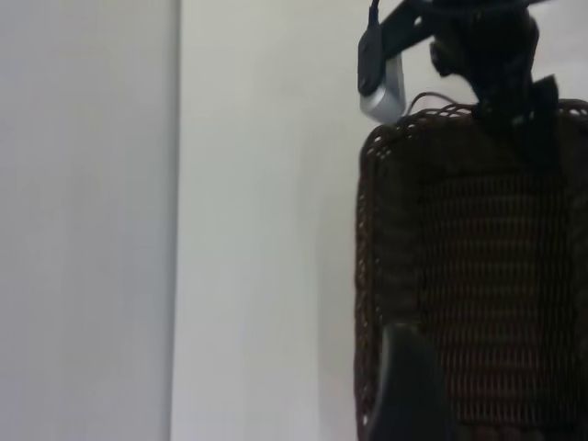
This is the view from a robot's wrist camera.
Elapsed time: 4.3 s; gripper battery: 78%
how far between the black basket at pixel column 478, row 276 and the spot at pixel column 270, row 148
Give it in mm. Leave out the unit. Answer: 297
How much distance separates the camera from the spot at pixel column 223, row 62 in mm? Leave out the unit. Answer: 741
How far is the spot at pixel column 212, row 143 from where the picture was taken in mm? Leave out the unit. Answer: 723
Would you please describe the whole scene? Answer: A dark brown woven basket sits on a plain white surface, with a pale grey area along the left side. Dark, blurry parts that look like a gripper reach in from the top and bottom edges on the right.
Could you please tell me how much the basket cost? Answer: The photo can't show its price.
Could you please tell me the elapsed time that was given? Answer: The elapsed time given is 4.3 s.
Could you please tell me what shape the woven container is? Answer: Roughly rectangular with rounded corners
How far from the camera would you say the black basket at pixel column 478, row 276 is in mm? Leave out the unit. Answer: 520
